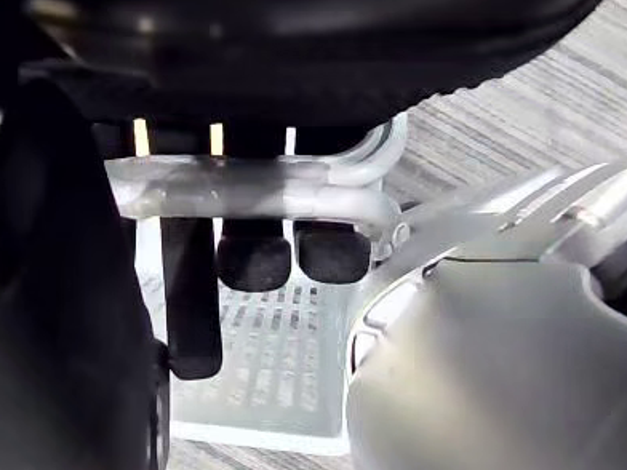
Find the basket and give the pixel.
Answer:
[261,366]

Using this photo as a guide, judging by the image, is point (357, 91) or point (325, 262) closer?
point (357, 91)

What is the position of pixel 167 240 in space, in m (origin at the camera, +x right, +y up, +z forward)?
(-0.034, -0.001, 0.109)

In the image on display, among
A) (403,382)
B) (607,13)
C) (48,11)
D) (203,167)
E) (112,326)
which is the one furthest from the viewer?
(607,13)

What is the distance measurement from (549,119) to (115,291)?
0.672 m

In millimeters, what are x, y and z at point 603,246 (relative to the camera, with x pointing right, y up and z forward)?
(86, -3, 153)

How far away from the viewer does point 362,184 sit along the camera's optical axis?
99mm

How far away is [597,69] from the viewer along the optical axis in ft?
2.038

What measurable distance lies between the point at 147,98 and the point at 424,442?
0.402ft

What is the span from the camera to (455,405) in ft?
0.466

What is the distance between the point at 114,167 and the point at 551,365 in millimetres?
114

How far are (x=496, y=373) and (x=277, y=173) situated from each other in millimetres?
85

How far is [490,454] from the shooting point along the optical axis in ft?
0.417

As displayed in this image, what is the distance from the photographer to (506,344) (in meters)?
0.141

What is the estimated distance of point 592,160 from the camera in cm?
63.9

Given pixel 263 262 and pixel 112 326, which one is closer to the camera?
pixel 112 326

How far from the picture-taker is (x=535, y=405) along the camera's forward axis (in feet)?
0.411

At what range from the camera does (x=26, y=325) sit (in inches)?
1.97
